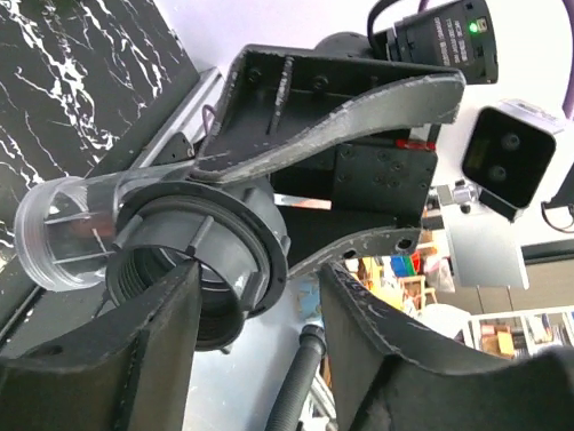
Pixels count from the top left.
**Question:** Where along the depth axis is point <361, 52>, counting from the camera?
**Answer:** 278 millimeters

**Question:** Tell me the distance from the viewpoint to point <481, 215>.
**Answer:** 1059 millimeters

**Question:** Looking at this photo, would you say point <376, 335> is nearer to the camera than point <276, 72>? (yes/no)
**Answer:** yes

**Question:** Let me know the depth of point <237, 162>.
**Answer:** 158 millimeters

**Question:** From the camera, how far is point <543, 265>?
**Answer:** 4535 millimeters

